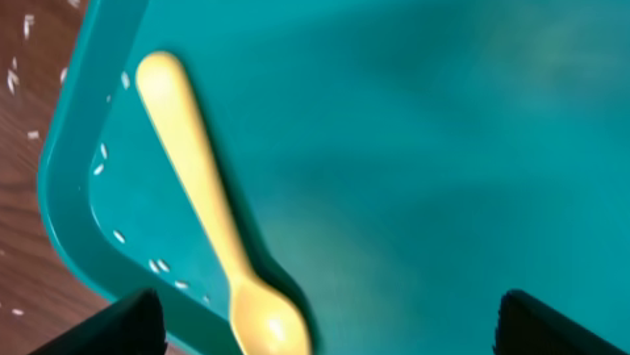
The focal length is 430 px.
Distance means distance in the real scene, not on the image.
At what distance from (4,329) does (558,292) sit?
297mm

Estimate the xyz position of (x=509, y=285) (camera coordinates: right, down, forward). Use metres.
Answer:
(0.078, 0.044, 0.171)

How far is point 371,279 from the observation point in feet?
0.612

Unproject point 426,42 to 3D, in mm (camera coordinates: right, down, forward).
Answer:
(42, -51, 158)

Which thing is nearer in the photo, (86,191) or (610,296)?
(610,296)

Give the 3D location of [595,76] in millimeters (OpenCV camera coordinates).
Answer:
(100, -36, 146)

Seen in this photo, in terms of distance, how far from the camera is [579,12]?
14.2 centimetres

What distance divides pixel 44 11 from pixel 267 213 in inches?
5.76

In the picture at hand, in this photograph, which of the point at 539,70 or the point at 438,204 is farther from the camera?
the point at 438,204

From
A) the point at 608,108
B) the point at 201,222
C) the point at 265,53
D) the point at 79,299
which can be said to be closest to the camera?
the point at 608,108

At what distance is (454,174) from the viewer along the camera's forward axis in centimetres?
16.7

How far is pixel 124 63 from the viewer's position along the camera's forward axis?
7.68 inches

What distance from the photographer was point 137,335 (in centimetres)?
8.5

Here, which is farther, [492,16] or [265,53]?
[265,53]

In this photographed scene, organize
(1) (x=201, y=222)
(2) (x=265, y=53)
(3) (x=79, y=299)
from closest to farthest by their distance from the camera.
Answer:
(2) (x=265, y=53) → (1) (x=201, y=222) → (3) (x=79, y=299)

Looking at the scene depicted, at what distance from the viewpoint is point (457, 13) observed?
6.01 inches

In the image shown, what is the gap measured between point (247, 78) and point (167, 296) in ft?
0.371

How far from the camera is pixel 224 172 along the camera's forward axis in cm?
19.4

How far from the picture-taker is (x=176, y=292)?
0.703 ft

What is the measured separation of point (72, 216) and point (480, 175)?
0.628 feet

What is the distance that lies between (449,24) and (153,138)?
0.139m

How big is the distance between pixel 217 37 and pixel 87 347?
140mm

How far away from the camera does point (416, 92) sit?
163 millimetres
